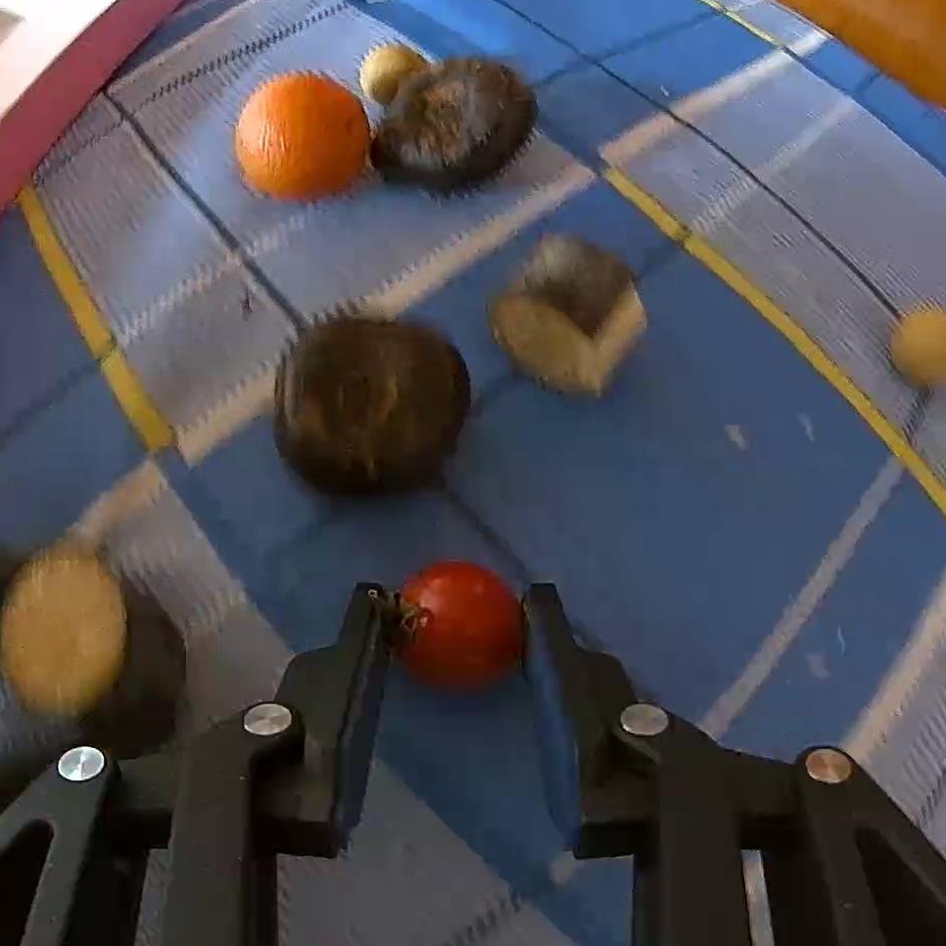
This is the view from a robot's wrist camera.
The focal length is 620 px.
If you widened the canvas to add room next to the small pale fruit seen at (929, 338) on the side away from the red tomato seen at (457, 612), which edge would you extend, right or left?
right
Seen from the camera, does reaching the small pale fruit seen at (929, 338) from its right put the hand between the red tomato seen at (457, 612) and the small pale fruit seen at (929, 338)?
no
